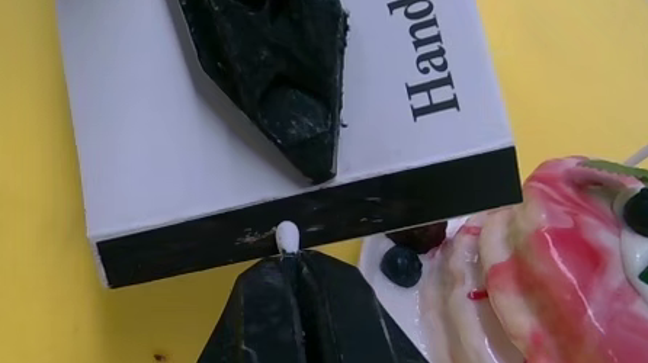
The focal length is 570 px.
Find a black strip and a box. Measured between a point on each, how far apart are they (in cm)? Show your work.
Black strip: pixel (481, 182), depth ≈ 10.4 cm
Box: pixel (188, 192), depth ≈ 11.2 cm
Difference in the image plane ≈ 5.5 cm
Depth difference = 11.2 - 10.4 = 0.8 cm
Total distance = √(difference in the image plane² + depth difference²) = √(5.5² + 0.8²) = 5.6 cm
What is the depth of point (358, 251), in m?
0.200
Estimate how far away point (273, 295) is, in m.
0.079
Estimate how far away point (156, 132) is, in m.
0.115
